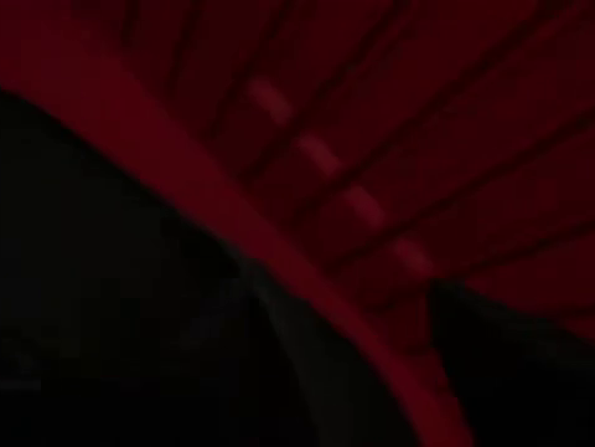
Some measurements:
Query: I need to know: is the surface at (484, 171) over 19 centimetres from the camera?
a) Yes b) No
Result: b)
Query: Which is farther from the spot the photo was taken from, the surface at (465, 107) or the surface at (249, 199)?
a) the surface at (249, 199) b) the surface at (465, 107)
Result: a)
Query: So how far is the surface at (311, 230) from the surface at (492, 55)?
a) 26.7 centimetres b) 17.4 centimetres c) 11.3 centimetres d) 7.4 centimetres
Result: c)
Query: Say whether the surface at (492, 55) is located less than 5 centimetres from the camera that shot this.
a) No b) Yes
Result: a)
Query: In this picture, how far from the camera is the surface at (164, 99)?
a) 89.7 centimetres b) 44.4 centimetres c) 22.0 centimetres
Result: c)
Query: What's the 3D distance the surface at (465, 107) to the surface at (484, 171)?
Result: 2.4 centimetres
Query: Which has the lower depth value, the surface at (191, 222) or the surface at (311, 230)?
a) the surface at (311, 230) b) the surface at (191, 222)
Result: b)
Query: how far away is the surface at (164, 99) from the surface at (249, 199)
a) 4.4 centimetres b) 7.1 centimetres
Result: b)
